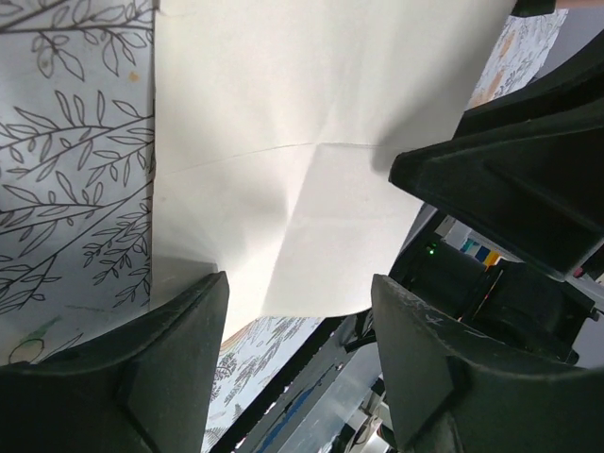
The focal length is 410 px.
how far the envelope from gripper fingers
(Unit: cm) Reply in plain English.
That's about 6.8 cm.
